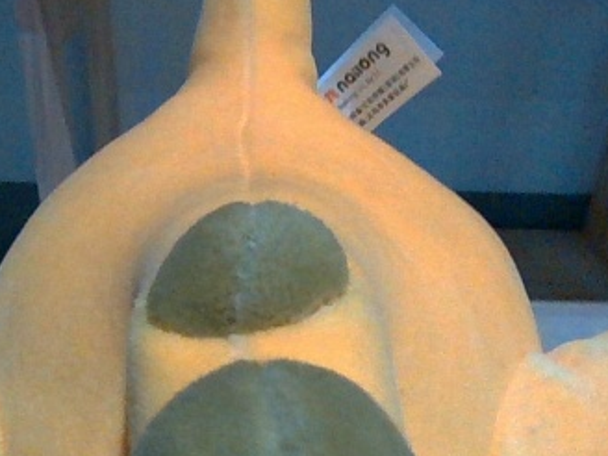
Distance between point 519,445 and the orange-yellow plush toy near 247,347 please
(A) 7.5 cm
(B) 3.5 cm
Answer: A
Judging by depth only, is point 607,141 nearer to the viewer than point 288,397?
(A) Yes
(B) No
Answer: B
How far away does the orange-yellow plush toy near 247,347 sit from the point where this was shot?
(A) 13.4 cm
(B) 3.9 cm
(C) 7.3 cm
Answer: C
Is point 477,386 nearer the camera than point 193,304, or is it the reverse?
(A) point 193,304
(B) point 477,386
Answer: A
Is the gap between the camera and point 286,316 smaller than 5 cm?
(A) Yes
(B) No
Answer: B
